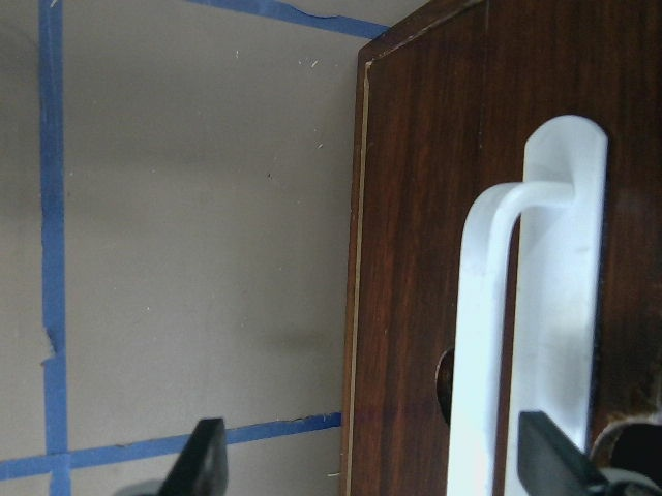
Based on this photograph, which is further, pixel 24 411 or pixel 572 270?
pixel 24 411

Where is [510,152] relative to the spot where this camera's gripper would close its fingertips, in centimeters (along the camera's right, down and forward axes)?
(5.4, -9.5, 1.9)

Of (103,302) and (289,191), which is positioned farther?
(289,191)

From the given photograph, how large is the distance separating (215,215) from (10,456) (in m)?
0.156

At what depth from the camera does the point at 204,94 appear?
25.7 centimetres

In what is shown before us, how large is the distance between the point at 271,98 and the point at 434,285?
0.141 metres

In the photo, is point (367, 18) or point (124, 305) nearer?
point (124, 305)

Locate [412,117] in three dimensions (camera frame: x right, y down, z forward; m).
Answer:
(0.037, -0.063, 0.237)

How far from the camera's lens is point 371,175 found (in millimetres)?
275

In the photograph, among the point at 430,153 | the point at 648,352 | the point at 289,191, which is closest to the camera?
the point at 648,352

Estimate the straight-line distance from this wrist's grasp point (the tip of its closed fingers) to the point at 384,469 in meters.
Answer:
0.119

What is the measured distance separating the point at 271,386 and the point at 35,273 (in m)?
0.140

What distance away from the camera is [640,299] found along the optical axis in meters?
0.132

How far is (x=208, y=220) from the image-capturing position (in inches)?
10.38

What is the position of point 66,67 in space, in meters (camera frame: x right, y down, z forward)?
(-0.130, -0.086, 0.230)

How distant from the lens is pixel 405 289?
0.242m

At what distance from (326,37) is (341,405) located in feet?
0.745

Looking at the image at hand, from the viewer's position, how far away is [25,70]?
0.223m

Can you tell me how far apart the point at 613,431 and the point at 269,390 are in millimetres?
195

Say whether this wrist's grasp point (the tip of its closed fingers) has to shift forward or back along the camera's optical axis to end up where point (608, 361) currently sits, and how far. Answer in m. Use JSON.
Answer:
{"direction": "back", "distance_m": 0.020}

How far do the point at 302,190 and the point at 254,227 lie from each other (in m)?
0.036

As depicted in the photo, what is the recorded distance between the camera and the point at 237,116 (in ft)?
0.870

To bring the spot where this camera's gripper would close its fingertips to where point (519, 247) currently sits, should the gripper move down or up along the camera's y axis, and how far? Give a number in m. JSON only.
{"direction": "up", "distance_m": 0.059}

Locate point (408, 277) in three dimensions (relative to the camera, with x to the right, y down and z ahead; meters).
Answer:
(0.036, 0.016, 0.241)

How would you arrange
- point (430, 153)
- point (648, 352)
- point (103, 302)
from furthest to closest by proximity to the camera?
point (103, 302) → point (430, 153) → point (648, 352)

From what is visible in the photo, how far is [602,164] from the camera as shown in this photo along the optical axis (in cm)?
13.9

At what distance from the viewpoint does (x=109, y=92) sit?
0.238 meters
